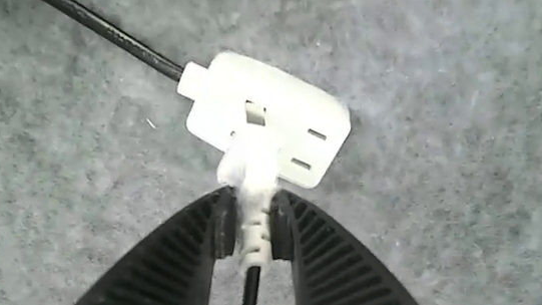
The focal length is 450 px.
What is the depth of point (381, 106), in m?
0.154
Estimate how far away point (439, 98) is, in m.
0.151
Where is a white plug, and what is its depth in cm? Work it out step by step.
Location: (310, 121)
Opposite edges: (181, 79), (338, 150)
Apparent size = sqrt((338 - 181)**2 + (150 - 79)**2) = 172 px
True size ~ 5.7 cm
Depth = focal length * true size / apparent size = 450 * 5.7 / 172 = 14.9 cm
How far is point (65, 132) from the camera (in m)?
0.167
